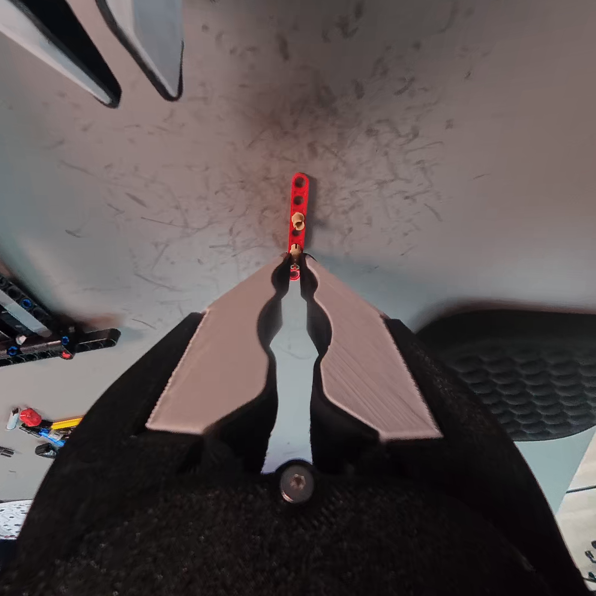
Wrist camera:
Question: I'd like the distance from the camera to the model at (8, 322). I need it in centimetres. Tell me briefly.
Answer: Close to 16.5 cm.

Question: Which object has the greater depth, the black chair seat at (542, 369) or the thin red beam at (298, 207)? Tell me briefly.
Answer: The black chair seat is farther.

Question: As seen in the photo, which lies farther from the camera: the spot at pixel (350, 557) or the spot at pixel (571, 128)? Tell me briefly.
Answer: The spot at pixel (571, 128) lies farther out.

